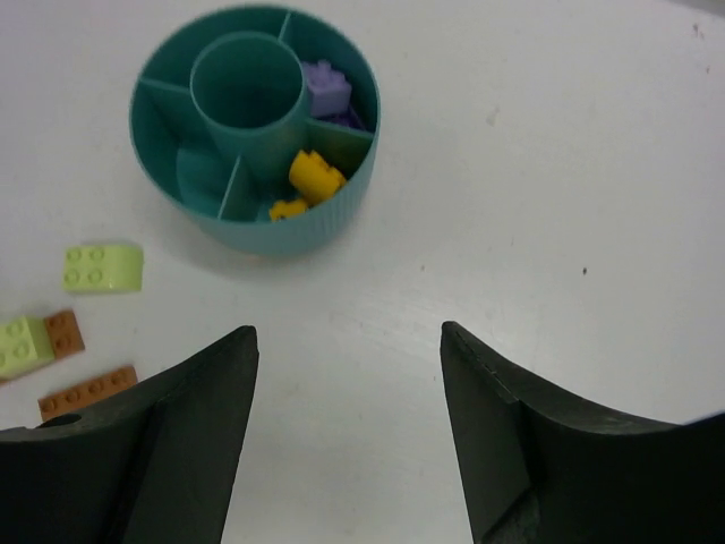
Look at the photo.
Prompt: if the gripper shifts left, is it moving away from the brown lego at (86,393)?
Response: no

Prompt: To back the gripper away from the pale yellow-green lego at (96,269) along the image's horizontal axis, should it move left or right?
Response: right

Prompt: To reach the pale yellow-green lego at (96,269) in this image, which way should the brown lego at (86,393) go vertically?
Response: up

